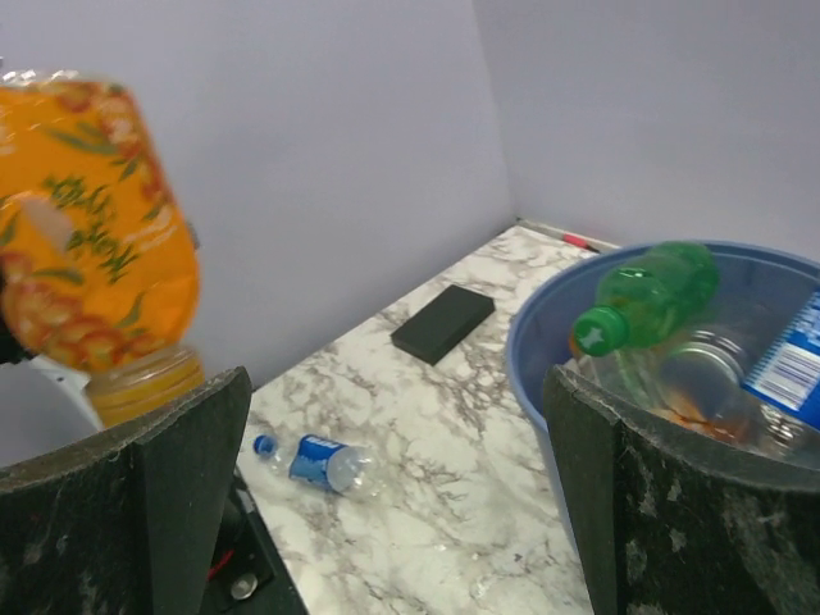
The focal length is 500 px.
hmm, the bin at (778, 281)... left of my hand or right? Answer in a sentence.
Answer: To reach the bin at (778, 281), the hand has to go right.
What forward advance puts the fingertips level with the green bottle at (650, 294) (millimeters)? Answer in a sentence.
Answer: Along the gripper's pointing direction, the green bottle at (650, 294) lies ahead of the fingertips by 147 mm.
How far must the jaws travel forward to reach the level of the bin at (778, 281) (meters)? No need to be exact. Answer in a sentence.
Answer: The axial distance from the jaws to the bin at (778, 281) is 0.18 m.
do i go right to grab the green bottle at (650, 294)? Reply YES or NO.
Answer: YES
